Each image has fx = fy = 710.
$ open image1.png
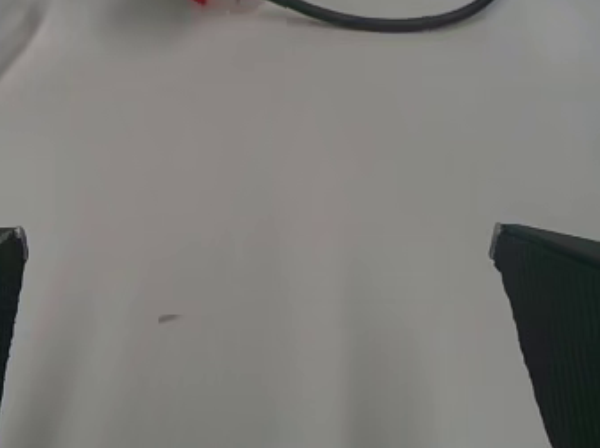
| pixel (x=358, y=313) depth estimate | 21.3 cm |
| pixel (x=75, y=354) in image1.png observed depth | 19.5 cm |
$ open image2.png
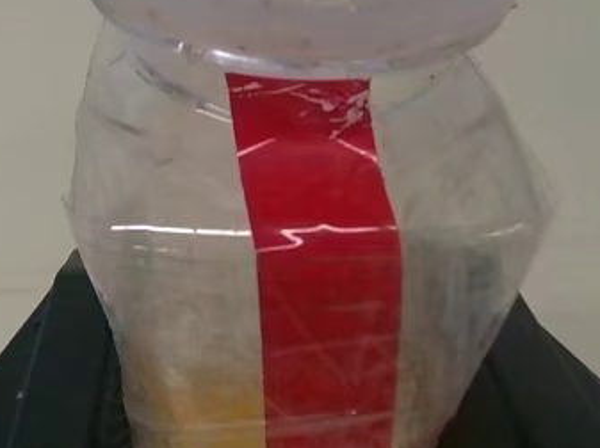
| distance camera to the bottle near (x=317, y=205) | 6.2 cm |
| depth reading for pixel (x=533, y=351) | 6.8 cm |
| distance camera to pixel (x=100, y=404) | 5.9 cm |
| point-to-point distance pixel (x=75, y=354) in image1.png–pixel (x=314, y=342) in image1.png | 6.8 cm |
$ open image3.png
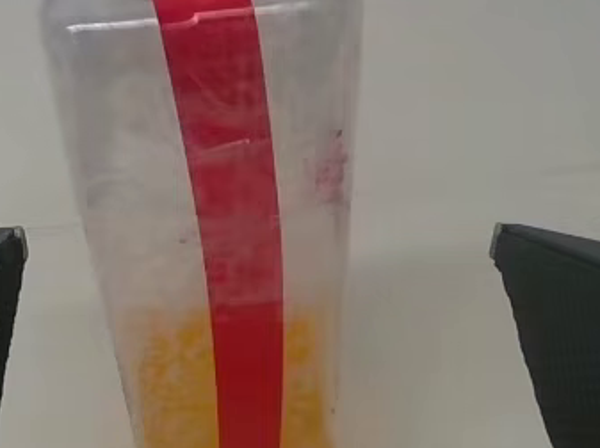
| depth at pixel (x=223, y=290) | 11.9 cm |
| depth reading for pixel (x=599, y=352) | 8.4 cm |
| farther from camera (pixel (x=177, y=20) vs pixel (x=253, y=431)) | pixel (x=253, y=431) |
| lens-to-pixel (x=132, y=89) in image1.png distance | 28.5 cm |
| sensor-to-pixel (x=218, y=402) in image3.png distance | 13.5 cm |
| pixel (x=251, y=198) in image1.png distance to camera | 24.3 cm |
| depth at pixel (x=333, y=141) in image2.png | 6.7 cm |
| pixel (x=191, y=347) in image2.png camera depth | 6.2 cm |
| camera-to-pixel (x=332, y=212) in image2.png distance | 6.2 cm |
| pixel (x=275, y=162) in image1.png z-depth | 25.7 cm |
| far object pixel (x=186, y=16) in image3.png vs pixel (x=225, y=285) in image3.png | pixel (x=225, y=285) in image3.png |
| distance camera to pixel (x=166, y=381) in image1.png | 19.2 cm |
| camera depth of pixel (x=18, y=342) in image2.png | 6.4 cm |
